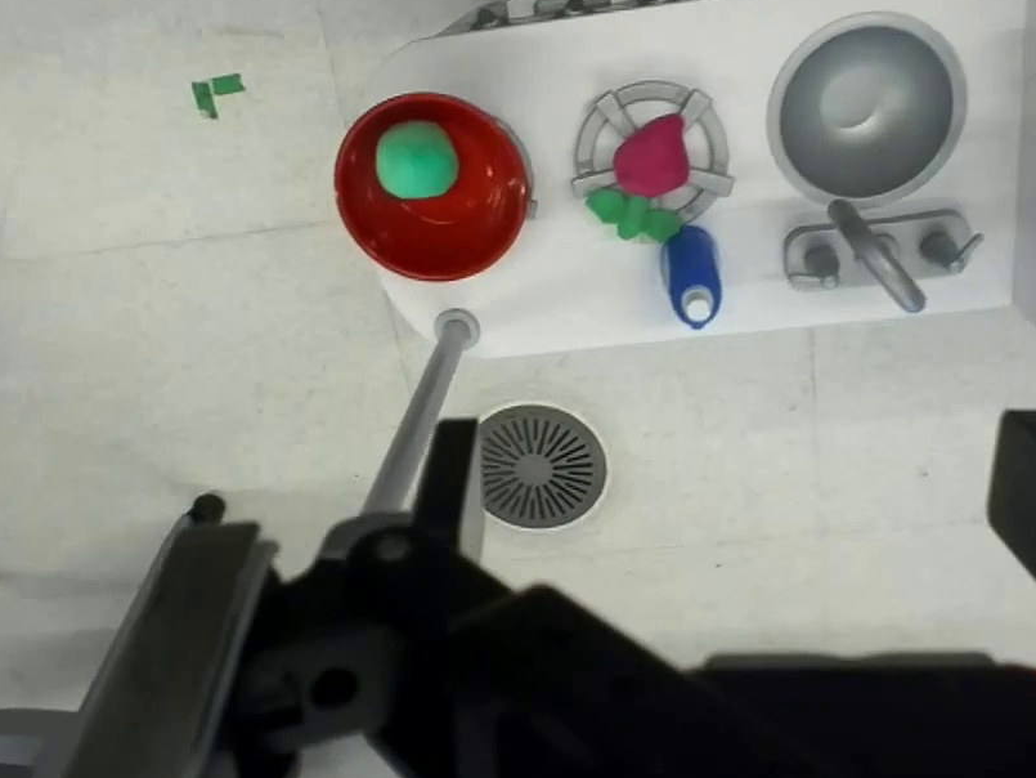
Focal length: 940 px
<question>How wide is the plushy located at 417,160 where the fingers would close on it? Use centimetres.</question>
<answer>About 6.6 cm across.</answer>
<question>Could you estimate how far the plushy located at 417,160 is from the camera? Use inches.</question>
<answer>The plushy located at 417,160 sits about 29.4 in away.</answer>
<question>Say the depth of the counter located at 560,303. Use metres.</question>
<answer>Around 0.868 m.</answer>
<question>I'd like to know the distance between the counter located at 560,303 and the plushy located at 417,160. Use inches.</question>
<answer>approx 7.7 in</answer>
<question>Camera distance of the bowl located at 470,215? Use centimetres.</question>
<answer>Estimated at 81.3 cm.</answer>
